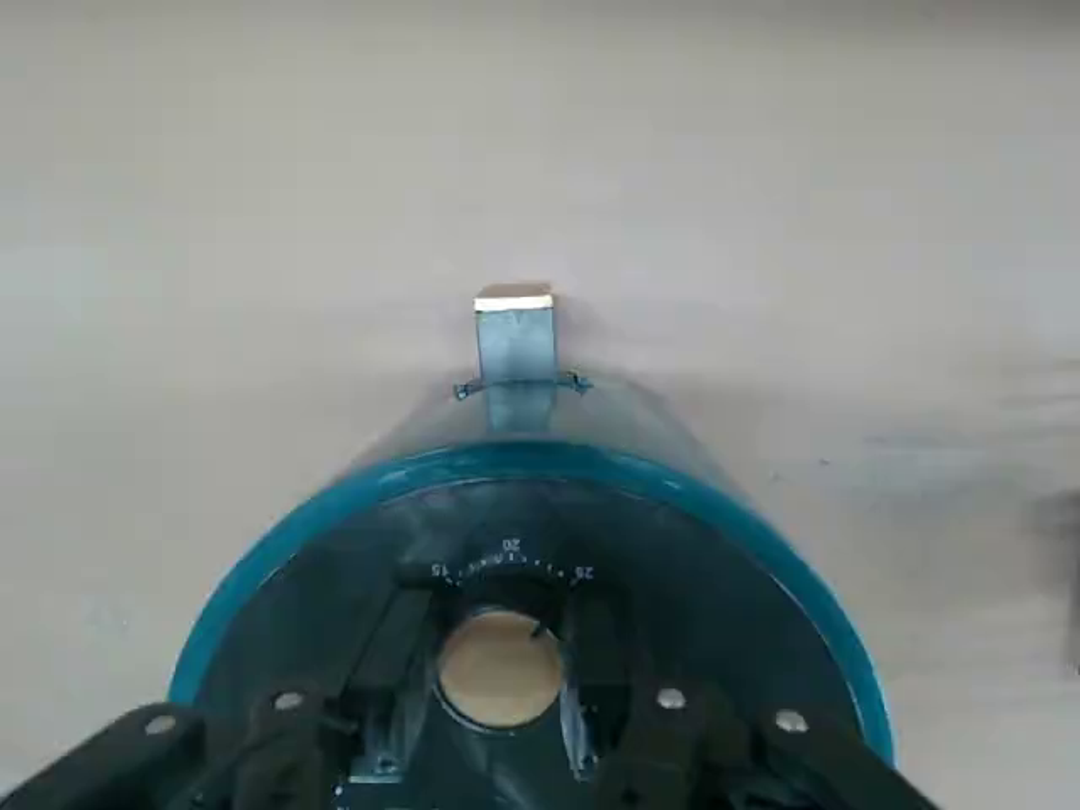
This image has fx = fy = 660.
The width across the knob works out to 30 millimeters.
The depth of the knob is 155 millimeters.
